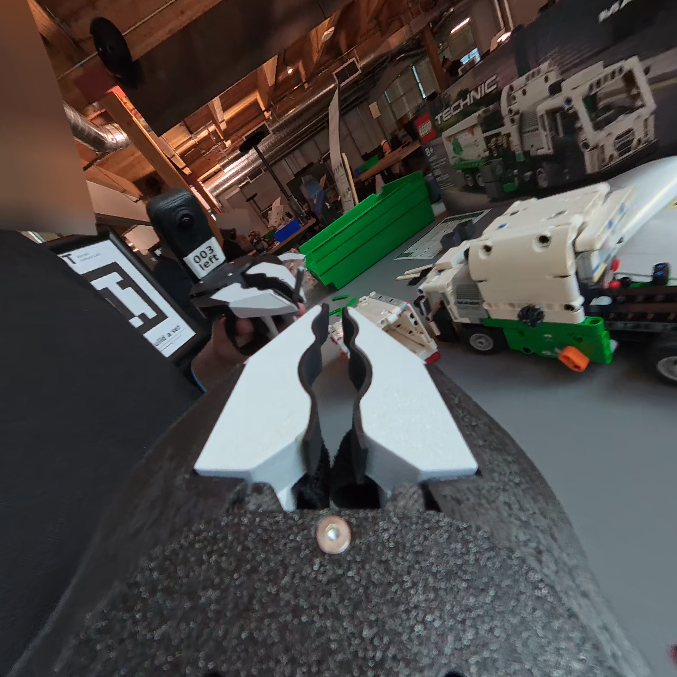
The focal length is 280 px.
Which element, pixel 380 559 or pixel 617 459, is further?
pixel 617 459

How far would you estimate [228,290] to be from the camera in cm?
25.9

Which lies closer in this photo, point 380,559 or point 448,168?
point 380,559

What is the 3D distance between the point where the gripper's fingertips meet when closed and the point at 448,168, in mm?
500

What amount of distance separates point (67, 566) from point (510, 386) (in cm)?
30.3

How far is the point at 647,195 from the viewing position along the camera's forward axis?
0.846 feet

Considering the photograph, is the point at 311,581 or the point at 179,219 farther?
the point at 179,219

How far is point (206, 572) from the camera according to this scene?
4.5 centimetres

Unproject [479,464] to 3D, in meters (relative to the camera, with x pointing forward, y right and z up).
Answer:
(0.065, 0.032, -0.029)

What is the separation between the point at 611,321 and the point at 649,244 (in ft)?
0.364

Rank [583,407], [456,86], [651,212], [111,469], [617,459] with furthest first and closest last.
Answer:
[456,86]
[651,212]
[111,469]
[583,407]
[617,459]

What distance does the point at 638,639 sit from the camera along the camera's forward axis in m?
0.101

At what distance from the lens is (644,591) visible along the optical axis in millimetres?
108

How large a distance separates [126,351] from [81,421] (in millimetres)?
95

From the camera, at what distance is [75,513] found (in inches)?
6.88

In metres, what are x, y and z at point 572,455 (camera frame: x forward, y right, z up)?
(0.154, 0.127, -0.063)

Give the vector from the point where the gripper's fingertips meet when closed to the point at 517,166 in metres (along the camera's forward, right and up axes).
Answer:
(0.258, 0.259, 0.234)

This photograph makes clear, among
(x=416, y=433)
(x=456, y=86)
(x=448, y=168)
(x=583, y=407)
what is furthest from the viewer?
(x=448, y=168)

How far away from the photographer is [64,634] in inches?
1.66

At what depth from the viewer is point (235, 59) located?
3.220m

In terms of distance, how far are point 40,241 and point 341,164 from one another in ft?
7.224

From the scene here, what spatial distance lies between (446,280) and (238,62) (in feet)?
14.757

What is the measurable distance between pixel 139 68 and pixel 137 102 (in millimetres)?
306

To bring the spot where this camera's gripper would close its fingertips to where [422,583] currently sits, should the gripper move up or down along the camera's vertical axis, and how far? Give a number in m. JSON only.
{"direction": "down", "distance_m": 0.053}

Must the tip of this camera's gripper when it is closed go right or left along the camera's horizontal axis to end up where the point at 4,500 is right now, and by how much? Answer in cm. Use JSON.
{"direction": "left", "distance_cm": 18.1}

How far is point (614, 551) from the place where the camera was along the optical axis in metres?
0.120

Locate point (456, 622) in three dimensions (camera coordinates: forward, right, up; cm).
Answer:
(4.0, 1.7, -4.0)
